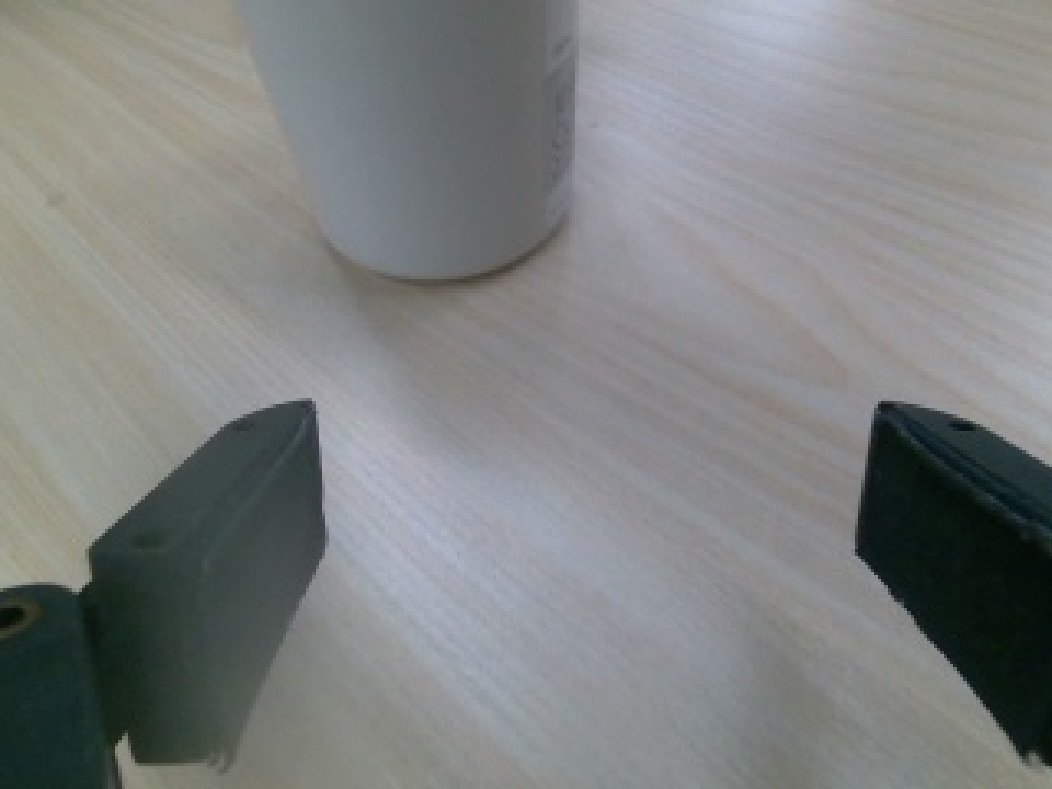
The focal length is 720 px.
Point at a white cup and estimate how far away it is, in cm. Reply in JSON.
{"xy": [419, 87], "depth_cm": 13.4}
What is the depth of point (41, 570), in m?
0.14
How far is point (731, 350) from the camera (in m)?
0.17
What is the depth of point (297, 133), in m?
0.15
